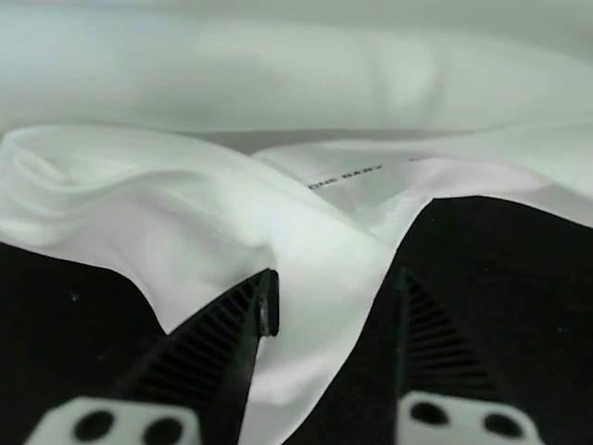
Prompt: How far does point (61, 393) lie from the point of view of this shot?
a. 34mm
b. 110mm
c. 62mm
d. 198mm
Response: d

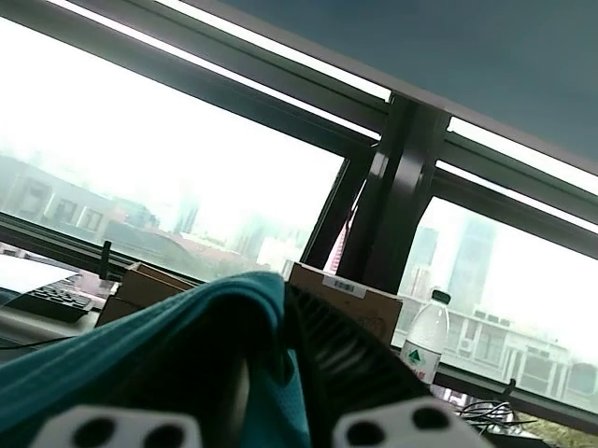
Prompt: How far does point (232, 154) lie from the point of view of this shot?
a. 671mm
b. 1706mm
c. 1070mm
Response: c

